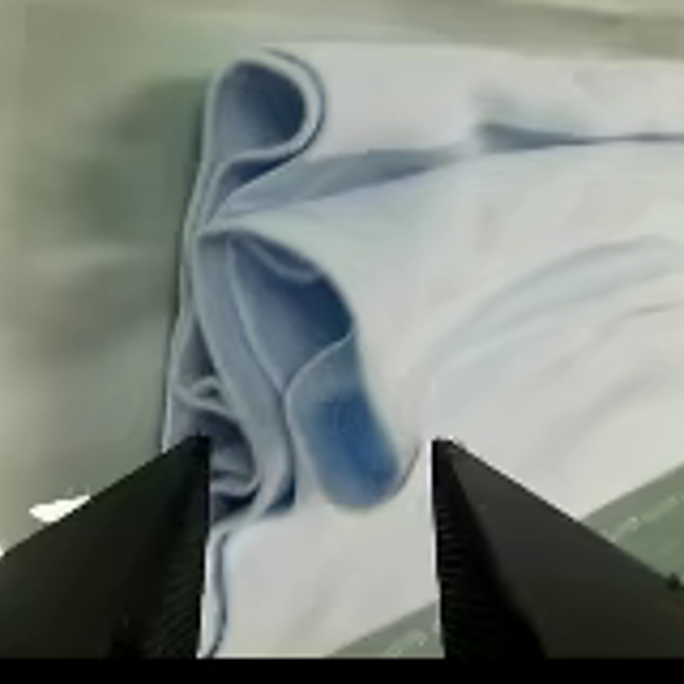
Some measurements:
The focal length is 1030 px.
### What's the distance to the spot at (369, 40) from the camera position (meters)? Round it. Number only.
0.19

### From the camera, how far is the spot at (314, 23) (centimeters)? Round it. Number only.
18

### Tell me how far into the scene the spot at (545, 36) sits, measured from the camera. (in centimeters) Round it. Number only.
23

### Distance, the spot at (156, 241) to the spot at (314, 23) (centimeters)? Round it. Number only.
5

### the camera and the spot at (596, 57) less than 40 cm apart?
yes

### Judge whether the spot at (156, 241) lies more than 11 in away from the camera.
no

